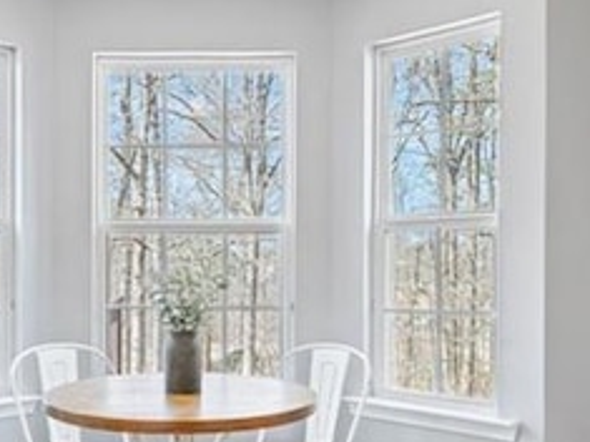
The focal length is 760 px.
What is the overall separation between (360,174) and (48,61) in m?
1.43

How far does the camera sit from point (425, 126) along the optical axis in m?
3.22

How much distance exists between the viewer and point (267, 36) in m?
3.36

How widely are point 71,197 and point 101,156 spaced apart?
8.8 inches

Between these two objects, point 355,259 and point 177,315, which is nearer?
point 177,315

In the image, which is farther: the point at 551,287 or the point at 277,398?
the point at 551,287

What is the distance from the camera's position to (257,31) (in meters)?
3.35

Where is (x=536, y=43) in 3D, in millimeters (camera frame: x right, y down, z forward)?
(829, -614, 2859)

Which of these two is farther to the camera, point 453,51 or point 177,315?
point 453,51

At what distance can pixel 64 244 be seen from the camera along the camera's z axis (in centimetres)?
321

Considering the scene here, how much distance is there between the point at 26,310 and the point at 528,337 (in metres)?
1.99

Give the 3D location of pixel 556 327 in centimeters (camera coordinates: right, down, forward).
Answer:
(90, 38, 277)

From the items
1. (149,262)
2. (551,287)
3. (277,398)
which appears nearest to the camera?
(277,398)

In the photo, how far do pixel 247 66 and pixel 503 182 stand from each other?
3.95ft

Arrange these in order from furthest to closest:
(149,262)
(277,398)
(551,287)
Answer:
(149,262) → (551,287) → (277,398)

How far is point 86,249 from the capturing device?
322 centimetres

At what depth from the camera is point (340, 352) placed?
118 inches

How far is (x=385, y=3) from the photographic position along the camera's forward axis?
128 inches

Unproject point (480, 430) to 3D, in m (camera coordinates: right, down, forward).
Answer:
(0.68, 0.79, 2.88)

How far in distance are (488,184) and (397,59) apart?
0.67m

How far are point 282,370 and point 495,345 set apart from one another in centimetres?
88

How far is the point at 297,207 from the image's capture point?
3.33m

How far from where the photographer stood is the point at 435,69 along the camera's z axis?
321 centimetres
